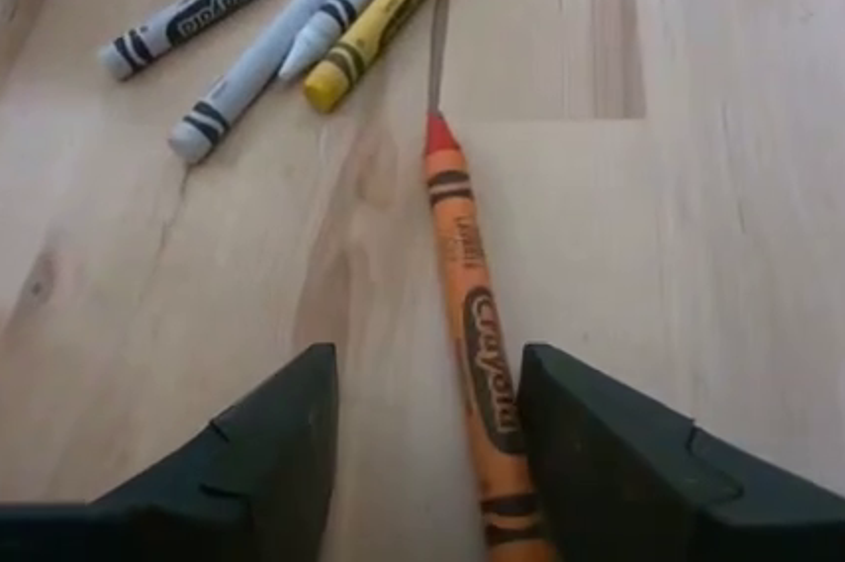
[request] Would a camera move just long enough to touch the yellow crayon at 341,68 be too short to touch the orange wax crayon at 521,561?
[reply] no
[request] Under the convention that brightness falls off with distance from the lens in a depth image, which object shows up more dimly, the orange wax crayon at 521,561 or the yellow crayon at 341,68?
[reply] the yellow crayon
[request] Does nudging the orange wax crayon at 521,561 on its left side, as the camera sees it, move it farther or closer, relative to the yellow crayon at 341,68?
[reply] farther
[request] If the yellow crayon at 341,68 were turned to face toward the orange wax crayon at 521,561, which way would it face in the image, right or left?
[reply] right
